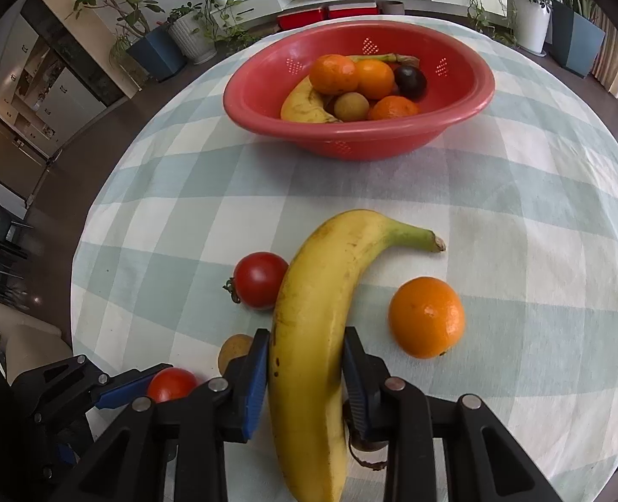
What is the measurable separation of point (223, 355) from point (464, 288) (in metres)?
0.134

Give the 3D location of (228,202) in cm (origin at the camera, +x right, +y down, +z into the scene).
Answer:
(-6.1, -3.7, 19.1)

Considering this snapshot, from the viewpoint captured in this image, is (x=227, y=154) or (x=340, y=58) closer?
(x=340, y=58)

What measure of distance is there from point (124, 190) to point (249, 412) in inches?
11.84

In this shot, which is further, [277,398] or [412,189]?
[412,189]

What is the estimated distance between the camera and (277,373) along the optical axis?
97 millimetres

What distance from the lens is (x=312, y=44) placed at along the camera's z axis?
0.643ft

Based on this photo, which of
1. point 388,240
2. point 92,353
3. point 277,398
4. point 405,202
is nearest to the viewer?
point 277,398

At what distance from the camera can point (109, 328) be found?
178mm

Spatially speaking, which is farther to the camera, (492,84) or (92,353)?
(92,353)

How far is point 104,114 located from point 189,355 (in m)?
3.746

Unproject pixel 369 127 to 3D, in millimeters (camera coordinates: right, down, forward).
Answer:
(27, -56, 108)

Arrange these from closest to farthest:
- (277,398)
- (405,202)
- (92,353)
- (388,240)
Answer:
(277,398), (388,240), (405,202), (92,353)

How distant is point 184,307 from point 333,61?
20.5 centimetres

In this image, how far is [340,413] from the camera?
0.311 ft

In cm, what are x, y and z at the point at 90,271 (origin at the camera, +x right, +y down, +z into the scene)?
(-24.4, 1.8, 21.7)

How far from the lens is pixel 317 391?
0.092 meters

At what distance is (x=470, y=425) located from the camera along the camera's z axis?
52 mm

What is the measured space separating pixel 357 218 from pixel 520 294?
0.104 meters

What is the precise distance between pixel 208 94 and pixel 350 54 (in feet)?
0.619

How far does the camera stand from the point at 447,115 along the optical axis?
102mm

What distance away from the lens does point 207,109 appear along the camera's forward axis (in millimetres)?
263

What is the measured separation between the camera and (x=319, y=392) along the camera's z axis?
0.092 m
